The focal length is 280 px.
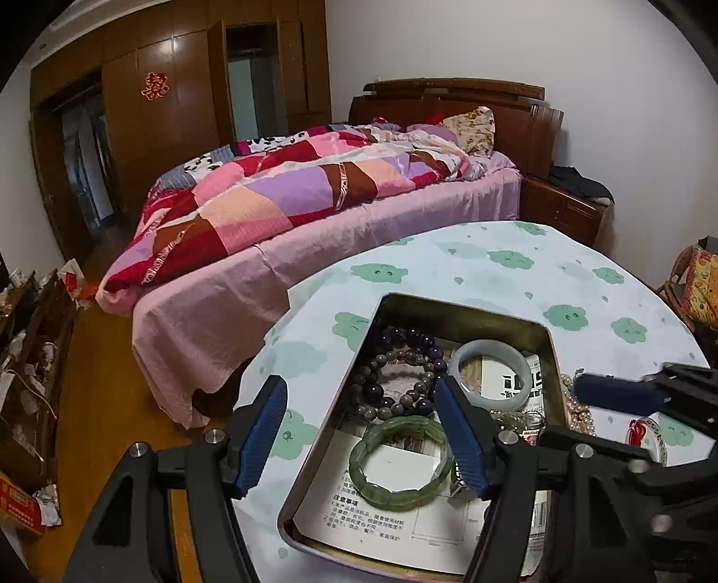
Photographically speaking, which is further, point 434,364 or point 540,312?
point 540,312

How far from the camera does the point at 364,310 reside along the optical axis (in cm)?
27.8

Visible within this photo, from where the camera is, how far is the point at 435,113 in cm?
173.9

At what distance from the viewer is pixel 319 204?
0.833m

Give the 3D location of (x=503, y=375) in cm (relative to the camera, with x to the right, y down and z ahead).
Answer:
(12.3, 7.1, 21.1)

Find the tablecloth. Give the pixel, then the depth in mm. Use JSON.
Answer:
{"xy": [494, 267], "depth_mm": 337}

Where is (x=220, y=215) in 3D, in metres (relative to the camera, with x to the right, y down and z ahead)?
(-0.387, -0.217, 0.705)

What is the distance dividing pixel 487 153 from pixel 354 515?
177.5 centimetres

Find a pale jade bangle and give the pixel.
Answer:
(492,374)

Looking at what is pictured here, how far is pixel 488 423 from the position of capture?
78 mm

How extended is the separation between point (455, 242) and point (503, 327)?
0.652 ft

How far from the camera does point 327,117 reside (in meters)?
3.054

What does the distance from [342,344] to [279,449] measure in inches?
4.18

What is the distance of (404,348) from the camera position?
0.235m

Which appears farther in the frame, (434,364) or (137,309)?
(137,309)

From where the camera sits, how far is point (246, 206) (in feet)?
2.397

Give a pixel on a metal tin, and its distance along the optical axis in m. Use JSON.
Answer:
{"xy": [467, 319], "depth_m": 0.224}

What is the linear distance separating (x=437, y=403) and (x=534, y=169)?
70.51 inches

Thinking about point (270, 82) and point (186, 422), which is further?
point (270, 82)

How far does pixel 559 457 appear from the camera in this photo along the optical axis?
0.194ft

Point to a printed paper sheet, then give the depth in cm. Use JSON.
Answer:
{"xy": [384, 523], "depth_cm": 12.1}

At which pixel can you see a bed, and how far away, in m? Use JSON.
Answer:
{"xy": [311, 248], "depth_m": 0.787}

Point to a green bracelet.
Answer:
(400, 466)
